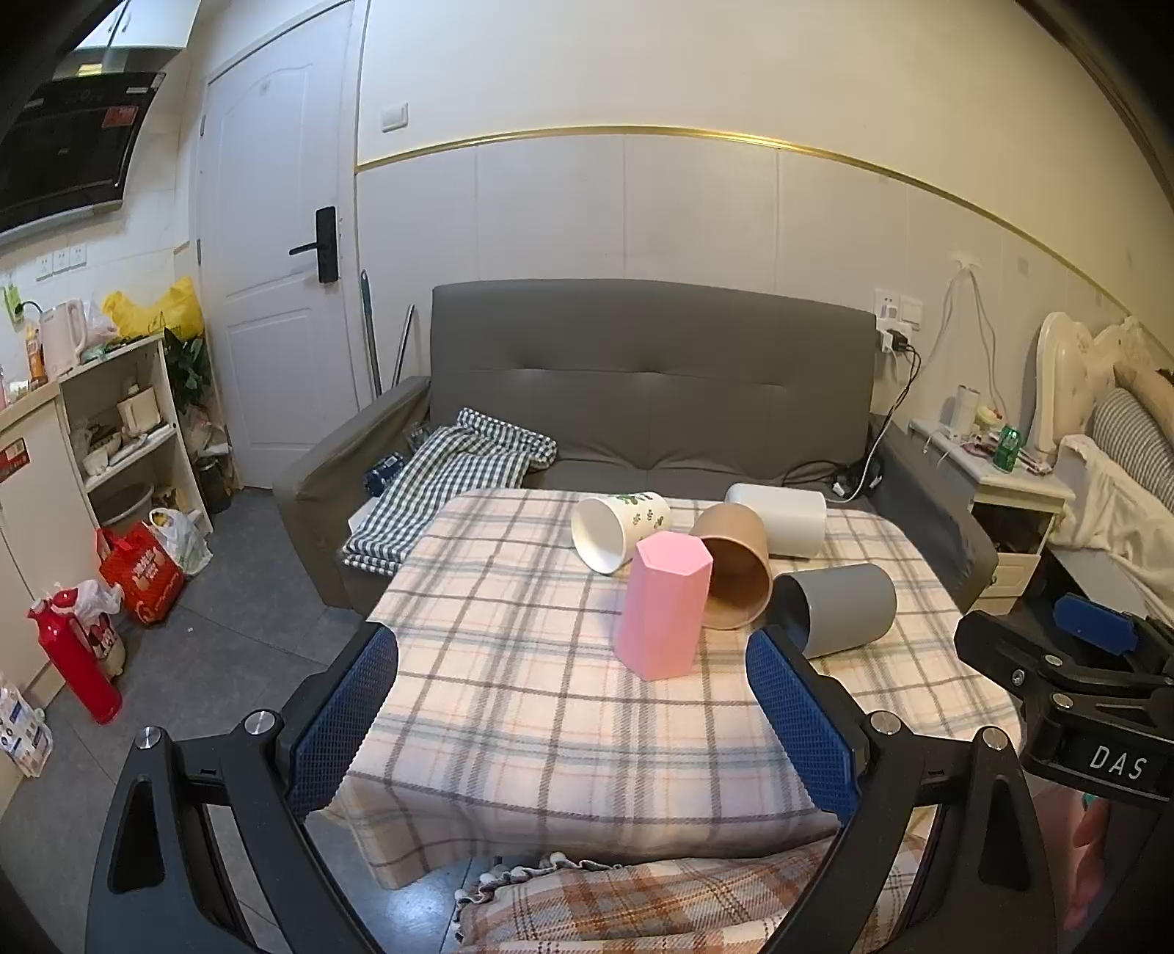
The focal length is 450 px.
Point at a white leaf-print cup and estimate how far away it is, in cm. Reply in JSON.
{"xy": [621, 529], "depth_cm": 39.1}
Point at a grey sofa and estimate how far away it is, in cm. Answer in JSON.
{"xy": [646, 382], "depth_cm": 103.5}
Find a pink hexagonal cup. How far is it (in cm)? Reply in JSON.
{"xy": [665, 606], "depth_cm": 28.3}
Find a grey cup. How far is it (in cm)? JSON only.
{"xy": [844, 610], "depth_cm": 28.5}
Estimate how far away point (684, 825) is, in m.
0.210
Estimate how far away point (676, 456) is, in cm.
107.7
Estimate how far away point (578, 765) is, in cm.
24.9
